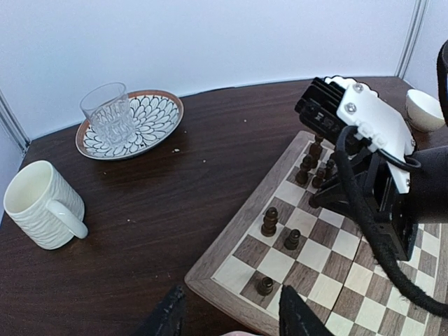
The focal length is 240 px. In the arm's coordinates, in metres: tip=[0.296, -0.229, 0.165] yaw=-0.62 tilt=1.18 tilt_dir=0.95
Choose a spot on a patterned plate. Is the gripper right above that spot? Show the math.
Patterned plate: pixel (157, 110)
Spot straight below the gripper: (233, 330)
Offset right in the image ≈ -0.150 m
Offset up in the image ≈ 0.370 m
Image right, in the arm's axes = (cos(yaw), sin(yaw)) = (cos(-0.62), sin(-0.62)) = (0.814, -0.581)
Image up, in the arm's axes = (-sin(yaw), cos(yaw)) = (0.581, 0.814)
Move = offset right × image right + offset up × image up = -0.150 × (0.814, -0.581) + 0.370 × (0.581, 0.814) = (0.093, 0.388) m
Goal = tip + move = (0.296, -0.229) + (0.093, 0.388) = (0.389, 0.159) m
Length of the move = √(0.093² + 0.388²) = 0.399 m
Lined up (within 0.02 m)? 0.399 ≥ 0.02, so no
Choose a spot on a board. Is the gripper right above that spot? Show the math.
Board: pixel (332, 269)
Spot straight below the gripper: (233, 330)
Offset right in the image ≈ 0.103 m
Offset up in the image ≈ 0.053 m
Image right, in the arm's axes = (cos(yaw), sin(yaw)) = (cos(-0.62), sin(-0.62)) = (0.814, -0.581)
Image up, in the arm's axes = (-sin(yaw), cos(yaw)) = (0.581, 0.814)
Move = offset right × image right + offset up × image up = 0.103 × (0.814, -0.581) + 0.053 × (0.581, 0.814) = (0.115, -0.017) m
Goal = tip + move = (0.296, -0.229) + (0.115, -0.017) = (0.411, -0.246) m
Length of the move = √(0.115² + (-0.017)²) = 0.116 m
Lined up (within 0.02 m)? 0.116 ≥ 0.02, so no
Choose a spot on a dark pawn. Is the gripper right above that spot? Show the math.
Dark pawn: pixel (271, 216)
Spot straight below the gripper: (233, 330)
Offset right in the image ≈ 0.037 m
Offset up in the image ≈ 0.100 m
Image right, in the arm's axes = (cos(yaw), sin(yaw)) = (cos(-0.62), sin(-0.62)) = (0.814, -0.581)
Image up, in the arm's axes = (-sin(yaw), cos(yaw)) = (0.581, 0.814)
Move = offset right × image right + offset up × image up = 0.037 × (0.814, -0.581) + 0.100 × (0.581, 0.814) = (0.088, 0.060) m
Goal = tip + move = (0.296, -0.229) + (0.088, 0.060) = (0.384, -0.169) m
Length of the move = √(0.088² + 0.060²) = 0.107 m
Lined up (within 0.02 m)? 0.107 ≥ 0.02, so no
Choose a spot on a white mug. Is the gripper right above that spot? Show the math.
White mug: pixel (40, 202)
Spot straight below the gripper: (233, 330)
Offset right in the image ≈ -0.225 m
Offset up in the image ≈ 0.097 m
Image right, in the arm's axes = (cos(yaw), sin(yaw)) = (cos(-0.62), sin(-0.62)) = (0.814, -0.581)
Image up, in the arm's axes = (-sin(yaw), cos(yaw)) = (0.581, 0.814)
Move = offset right × image right + offset up × image up = -0.225 × (0.814, -0.581) + 0.097 × (0.581, 0.814) = (-0.127, 0.210) m
Goal = tip + move = (0.296, -0.229) + (-0.127, 0.210) = (0.169, -0.019) m
Length of the move = √((-0.127)² + 0.210²) = 0.245 m
Lined up (within 0.02 m)? 0.245 ≥ 0.02, so no
